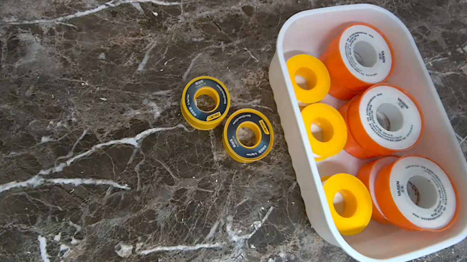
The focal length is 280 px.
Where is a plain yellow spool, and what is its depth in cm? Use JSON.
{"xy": [351, 221], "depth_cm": 28.8}
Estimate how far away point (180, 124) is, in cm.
31.8
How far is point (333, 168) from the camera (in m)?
0.328
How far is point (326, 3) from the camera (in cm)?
39.6
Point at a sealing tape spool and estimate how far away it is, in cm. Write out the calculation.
Position in the image: (204, 119)
Edges: (186, 120), (223, 84)
Apparent span = √((223 - 186)² + (120 - 84)²) = 52 px
Actual span ≈ 5.8 cm
Distance = focal length · actual span / apparent span = 280 · 5.8 / 52 = 31.2 cm
